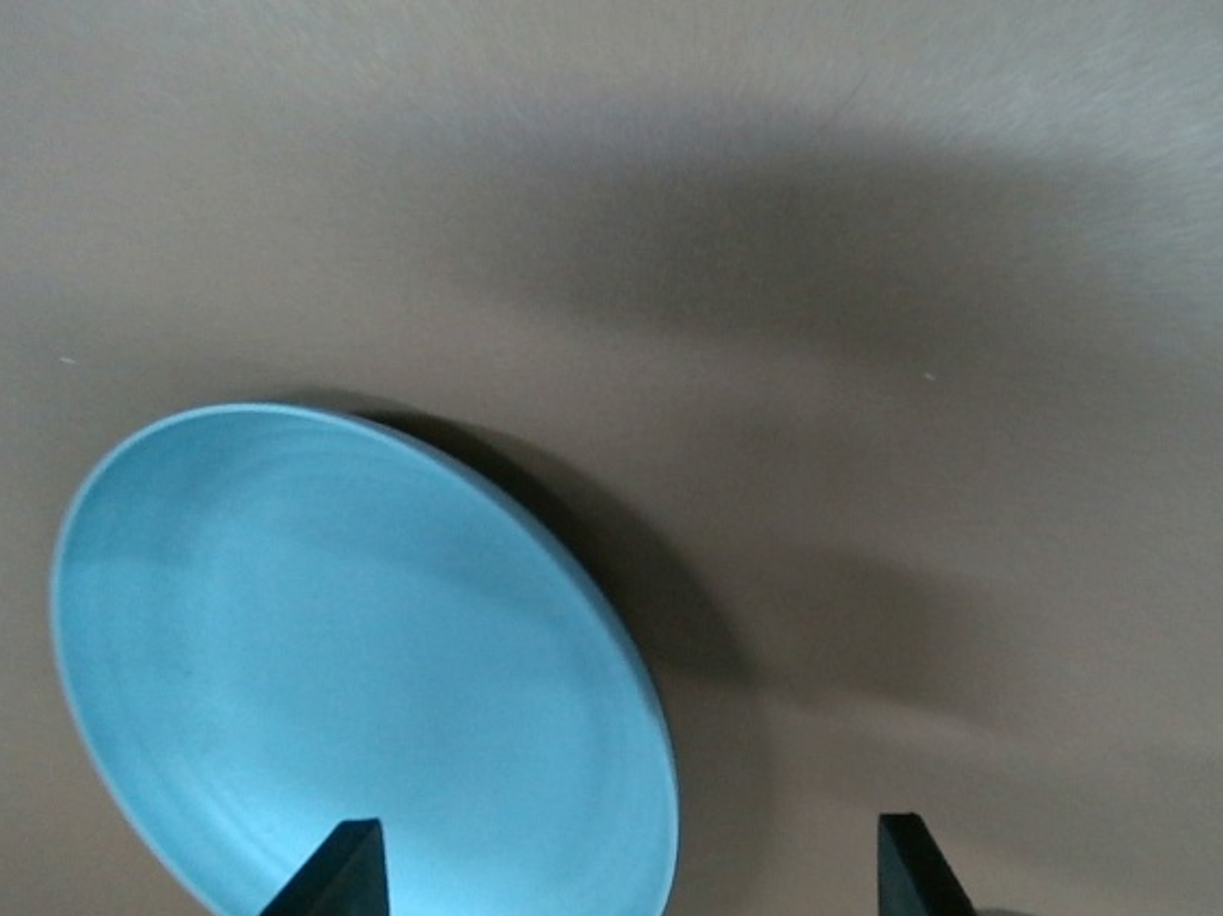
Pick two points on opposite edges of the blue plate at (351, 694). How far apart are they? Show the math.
Real size: about 20.6 cm
Edge pixels: (63, 523), (668, 892)
Apparent size = sqrt((668 - 63)^2 + (892 - 523)^2) = 709 px
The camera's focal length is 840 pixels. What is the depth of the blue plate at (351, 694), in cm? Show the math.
Distance = focal length * real size / apparent size = 840 * 20.6 / 709 = 24.4 cm
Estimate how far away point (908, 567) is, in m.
0.195
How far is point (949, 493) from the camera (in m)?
0.186
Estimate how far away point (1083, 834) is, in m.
0.205
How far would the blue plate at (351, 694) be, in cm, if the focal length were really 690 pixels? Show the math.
Distance = focal length * real size / apparent size = 690 * 20.6 / 709 = 20.0 cm
